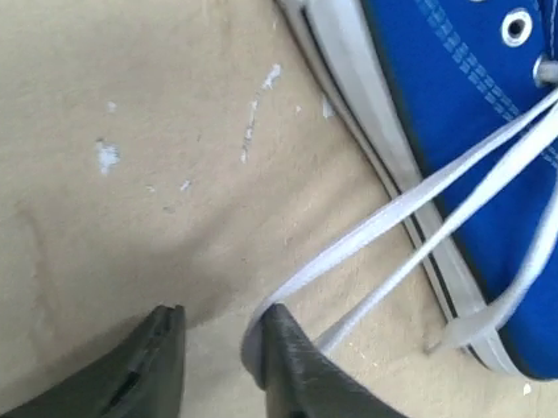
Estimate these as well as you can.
The distance from the camera to point (297, 100) is 0.172 m.
The Euclidean distance from point (297, 100) to point (525, 255) measures 0.081 m.
Point (525, 255) appears at a camera distance of 0.169 m.
From the lens, point (387, 387) is about 0.204 m away.
